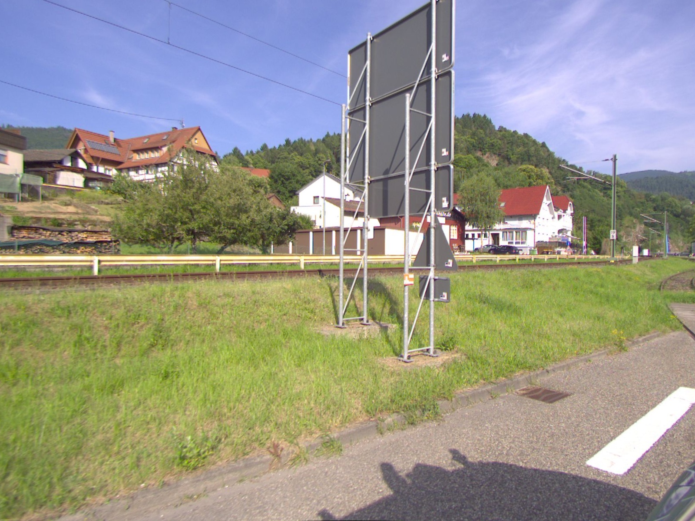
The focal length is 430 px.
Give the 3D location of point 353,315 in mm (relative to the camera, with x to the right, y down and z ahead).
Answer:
(107, 903, 7366)

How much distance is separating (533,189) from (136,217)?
6771 centimetres

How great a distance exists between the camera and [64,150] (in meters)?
51.2

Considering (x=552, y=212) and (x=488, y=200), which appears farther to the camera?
(x=552, y=212)

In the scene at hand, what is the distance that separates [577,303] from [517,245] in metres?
64.6

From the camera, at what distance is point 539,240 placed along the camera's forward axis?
2761 inches

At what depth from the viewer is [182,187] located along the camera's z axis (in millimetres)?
25498

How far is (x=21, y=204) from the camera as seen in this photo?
33.8 m

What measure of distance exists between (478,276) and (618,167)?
23.8 m

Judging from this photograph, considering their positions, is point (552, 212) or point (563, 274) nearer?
point (563, 274)

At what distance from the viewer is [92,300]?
5.44 metres

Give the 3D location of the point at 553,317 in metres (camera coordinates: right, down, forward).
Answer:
(4.05, 1.08, 8.42)

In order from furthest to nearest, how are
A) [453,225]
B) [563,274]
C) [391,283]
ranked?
1. [453,225]
2. [563,274]
3. [391,283]

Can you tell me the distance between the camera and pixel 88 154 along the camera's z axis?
209ft

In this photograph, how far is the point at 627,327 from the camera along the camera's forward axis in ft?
26.6

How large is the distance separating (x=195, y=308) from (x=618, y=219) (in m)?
32.0

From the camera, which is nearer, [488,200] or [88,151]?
[488,200]

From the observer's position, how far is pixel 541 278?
45.5ft

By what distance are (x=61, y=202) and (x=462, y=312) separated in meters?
39.4

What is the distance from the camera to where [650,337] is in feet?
26.9

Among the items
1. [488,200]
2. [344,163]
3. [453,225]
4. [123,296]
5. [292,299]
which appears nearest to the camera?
[123,296]

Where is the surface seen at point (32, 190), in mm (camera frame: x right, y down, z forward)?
(-26578, -5717, 36733)

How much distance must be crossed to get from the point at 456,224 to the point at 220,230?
43016 mm
